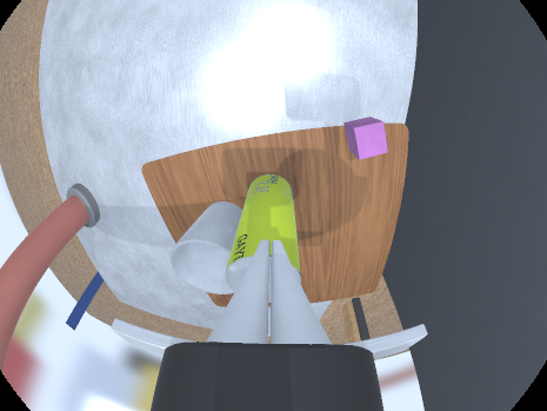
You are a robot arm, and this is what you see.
Estimate how far from the lens the can seen at (264, 225) is. [centimetres]
approx. 14.4 cm
what depth is the cube seen at (366, 137) at
[centimetres]
approx. 16.9 cm
Of the cup seen at (207, 258) and pixel (464, 311), is the latter farther from the camera? Return a boolean.
true
Estimate how far the can seen at (264, 225) lies from the cube seen at (366, 137) in the physical scene. [centimetres]
approx. 12.8 cm
How far is pixel (447, 196) away from pixel (464, 311) in centimetres?
approx. 32.5 cm
